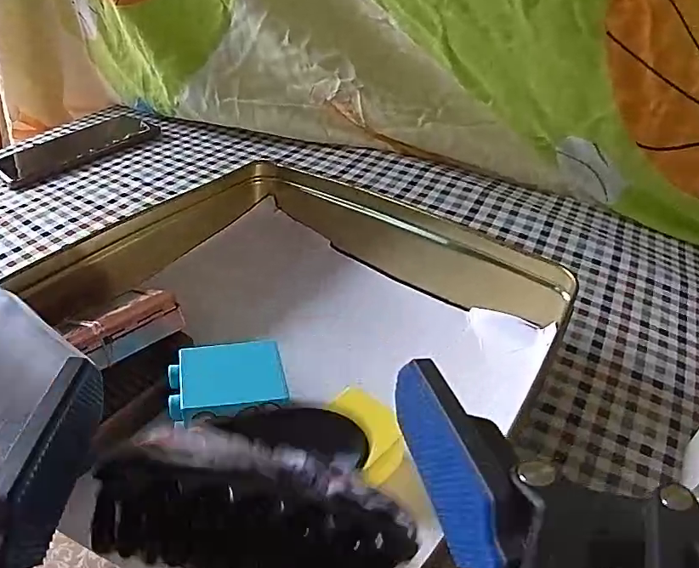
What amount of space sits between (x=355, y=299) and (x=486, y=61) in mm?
205

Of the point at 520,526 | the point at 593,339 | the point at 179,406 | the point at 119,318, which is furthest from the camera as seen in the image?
the point at 593,339

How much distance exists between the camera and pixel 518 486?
0.259 feet

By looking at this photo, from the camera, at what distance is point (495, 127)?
0.381m

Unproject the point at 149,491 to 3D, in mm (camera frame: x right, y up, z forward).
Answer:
(-37, -41, 91)

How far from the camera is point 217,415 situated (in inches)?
6.81

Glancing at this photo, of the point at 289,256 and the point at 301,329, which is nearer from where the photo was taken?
the point at 301,329

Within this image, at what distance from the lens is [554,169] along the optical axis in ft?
1.243

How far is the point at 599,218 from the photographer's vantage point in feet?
1.253

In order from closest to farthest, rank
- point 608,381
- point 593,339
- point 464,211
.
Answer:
point 608,381
point 593,339
point 464,211

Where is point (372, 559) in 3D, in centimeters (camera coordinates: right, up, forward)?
(0.7, -5.6, 9.6)

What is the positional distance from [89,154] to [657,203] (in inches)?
18.57

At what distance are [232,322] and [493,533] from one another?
0.629 feet

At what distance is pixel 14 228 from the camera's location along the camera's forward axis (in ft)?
1.030

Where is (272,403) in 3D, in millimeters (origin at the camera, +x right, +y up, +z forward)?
(-26, -42, 178)

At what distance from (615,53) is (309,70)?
24.8 cm

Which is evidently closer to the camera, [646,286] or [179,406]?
[179,406]

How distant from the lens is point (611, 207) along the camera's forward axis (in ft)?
1.233

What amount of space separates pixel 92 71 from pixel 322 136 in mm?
299

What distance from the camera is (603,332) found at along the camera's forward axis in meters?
0.275

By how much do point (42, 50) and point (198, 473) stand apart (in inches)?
24.48

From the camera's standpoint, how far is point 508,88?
35.0 centimetres

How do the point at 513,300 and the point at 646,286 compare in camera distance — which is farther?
the point at 646,286
